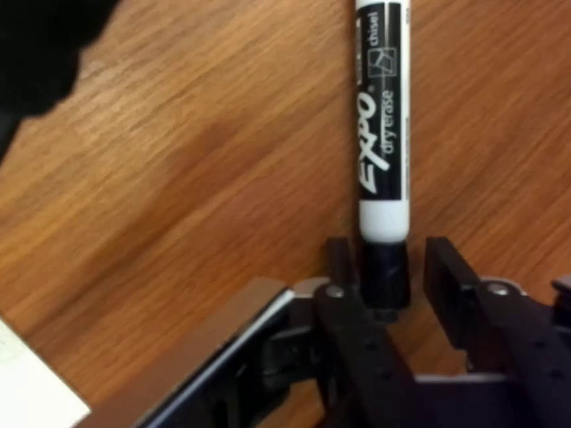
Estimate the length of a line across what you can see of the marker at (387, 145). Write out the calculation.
True span ≈ 1.7 cm
Opposite edges: (358, 145), (409, 145)
Span in the image = 409 − 358 = 51 px
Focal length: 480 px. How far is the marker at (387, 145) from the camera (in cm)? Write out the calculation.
Distance = focal length × true span / span in the image = 480 × 1.7 / 51 = 16.0 cm
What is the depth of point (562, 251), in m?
0.186
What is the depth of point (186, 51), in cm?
15.9
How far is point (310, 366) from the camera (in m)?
0.119
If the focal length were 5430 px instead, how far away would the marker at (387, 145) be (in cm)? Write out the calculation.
Distance = focal length × true span / span in the image = 5430 × 1.7 / 51 = 181.0 cm
